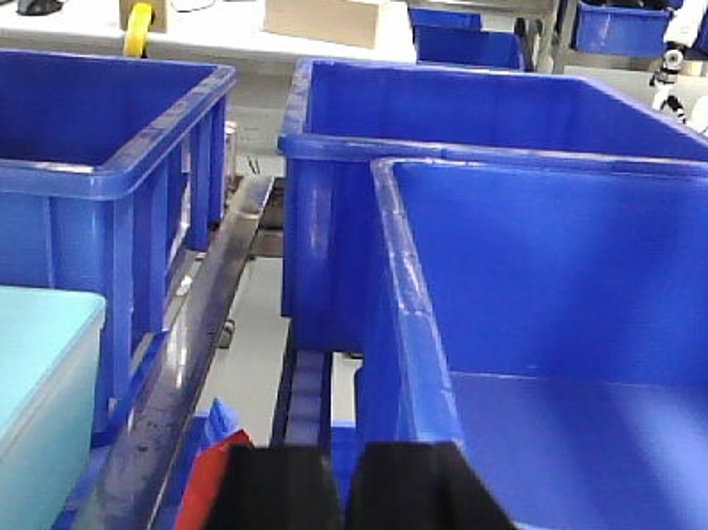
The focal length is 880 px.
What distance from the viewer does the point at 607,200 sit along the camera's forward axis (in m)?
0.607

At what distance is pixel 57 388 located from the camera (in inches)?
16.83

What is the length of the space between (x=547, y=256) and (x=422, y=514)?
540 millimetres

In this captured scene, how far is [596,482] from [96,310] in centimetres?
31.3

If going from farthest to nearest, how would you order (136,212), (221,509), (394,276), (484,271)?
(484,271)
(136,212)
(394,276)
(221,509)

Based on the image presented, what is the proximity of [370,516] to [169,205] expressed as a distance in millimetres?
591

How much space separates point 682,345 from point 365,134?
0.478 metres

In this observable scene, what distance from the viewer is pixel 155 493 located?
1.492 ft

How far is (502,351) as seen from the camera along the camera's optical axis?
652 mm

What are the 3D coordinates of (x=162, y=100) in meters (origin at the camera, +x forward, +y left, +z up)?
(0.884, 0.192, 0.166)

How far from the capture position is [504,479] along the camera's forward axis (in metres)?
0.536

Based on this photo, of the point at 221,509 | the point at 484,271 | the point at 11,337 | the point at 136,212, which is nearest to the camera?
the point at 221,509

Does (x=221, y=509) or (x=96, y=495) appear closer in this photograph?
(x=221, y=509)

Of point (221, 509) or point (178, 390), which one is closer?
point (221, 509)

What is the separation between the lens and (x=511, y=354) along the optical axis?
653 millimetres

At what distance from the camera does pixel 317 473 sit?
108 millimetres

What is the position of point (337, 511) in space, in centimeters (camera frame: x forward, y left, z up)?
(10.1, 0.2, -2.8)

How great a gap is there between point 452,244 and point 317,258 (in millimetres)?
102

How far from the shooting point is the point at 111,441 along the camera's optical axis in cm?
52.3

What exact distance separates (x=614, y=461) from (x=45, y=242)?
369mm

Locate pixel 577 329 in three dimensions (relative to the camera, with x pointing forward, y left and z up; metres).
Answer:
(0.644, -0.162, -0.048)

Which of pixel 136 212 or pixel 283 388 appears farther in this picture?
pixel 283 388

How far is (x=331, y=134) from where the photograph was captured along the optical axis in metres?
1.013
